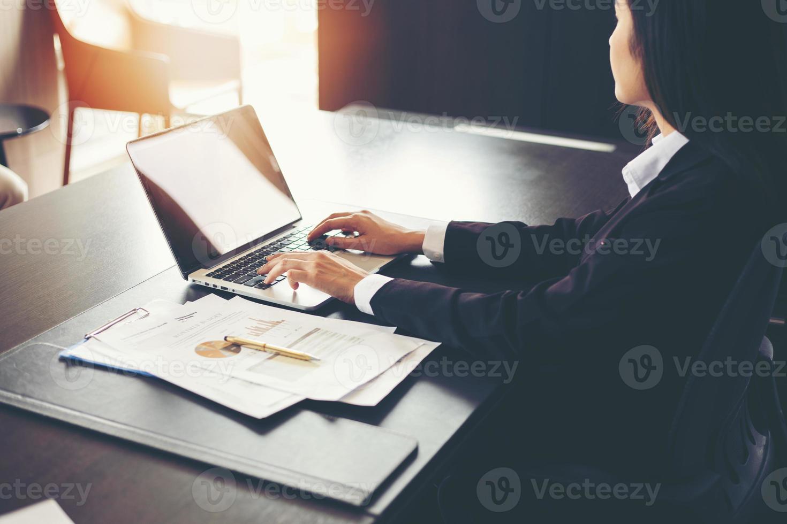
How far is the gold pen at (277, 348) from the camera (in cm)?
97.6
